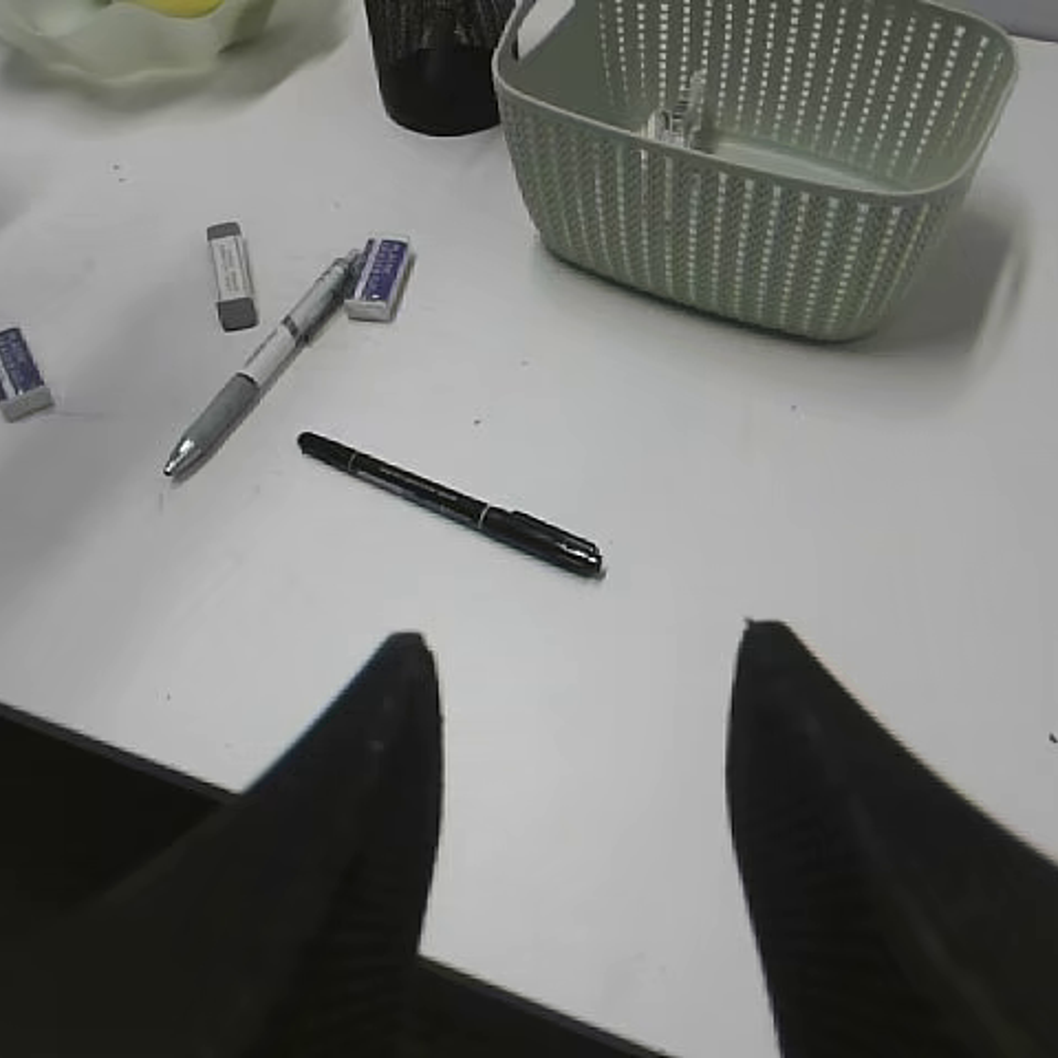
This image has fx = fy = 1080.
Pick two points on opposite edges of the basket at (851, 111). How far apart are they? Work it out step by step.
Actual size ≈ 18.8 cm
Edge pixels: (514, 169), (975, 169)
Size in pixels = 975 - 514 = 461 px
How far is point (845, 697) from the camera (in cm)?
10.1
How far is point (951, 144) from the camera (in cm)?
49.7
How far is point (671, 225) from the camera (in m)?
0.439
